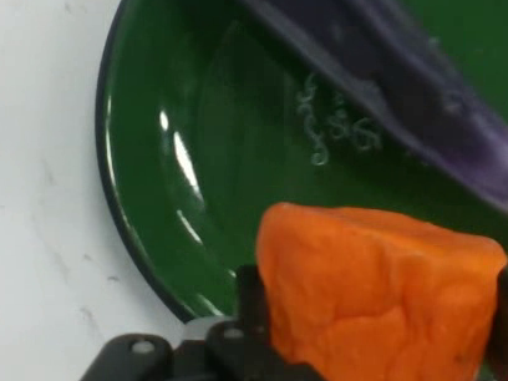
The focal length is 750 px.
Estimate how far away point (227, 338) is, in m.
0.132
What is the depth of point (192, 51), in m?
0.333
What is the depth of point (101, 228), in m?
0.339
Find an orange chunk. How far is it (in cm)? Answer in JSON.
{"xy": [381, 296], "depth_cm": 15.9}
